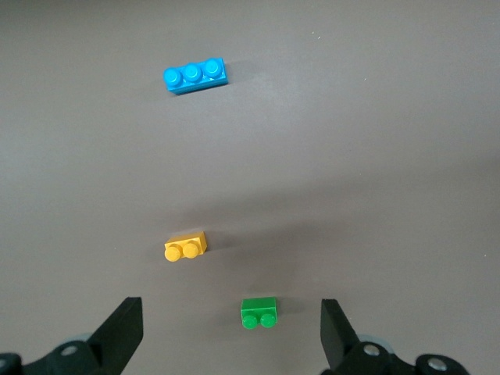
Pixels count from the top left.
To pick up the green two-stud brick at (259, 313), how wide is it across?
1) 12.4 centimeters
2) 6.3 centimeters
2) 6.3 centimeters
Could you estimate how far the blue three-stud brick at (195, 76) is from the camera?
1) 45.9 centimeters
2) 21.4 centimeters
1) 45.9 centimeters
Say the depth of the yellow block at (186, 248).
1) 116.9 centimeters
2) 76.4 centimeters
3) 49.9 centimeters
3) 49.9 centimeters
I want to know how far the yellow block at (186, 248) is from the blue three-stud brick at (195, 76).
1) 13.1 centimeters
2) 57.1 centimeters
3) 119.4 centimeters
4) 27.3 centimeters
4) 27.3 centimeters
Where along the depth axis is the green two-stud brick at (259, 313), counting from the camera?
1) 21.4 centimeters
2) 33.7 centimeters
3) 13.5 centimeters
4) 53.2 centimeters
4) 53.2 centimeters
